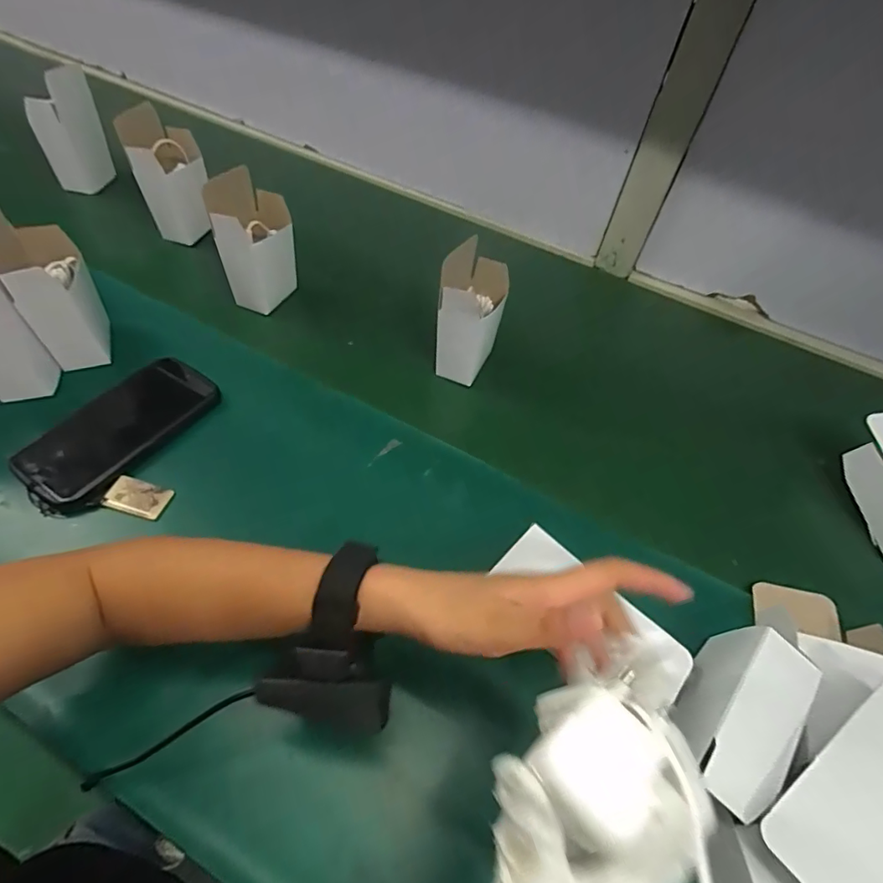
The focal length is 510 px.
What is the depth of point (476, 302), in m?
0.49
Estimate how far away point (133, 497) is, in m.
0.42
